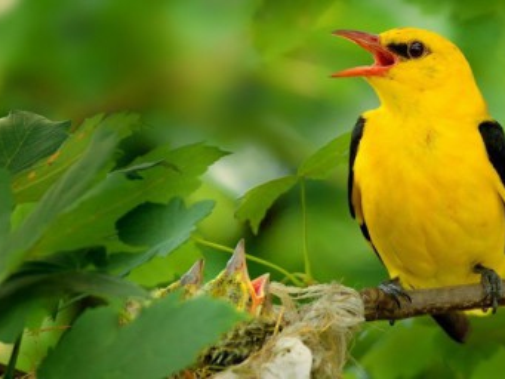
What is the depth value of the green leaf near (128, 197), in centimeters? 67.4 cm
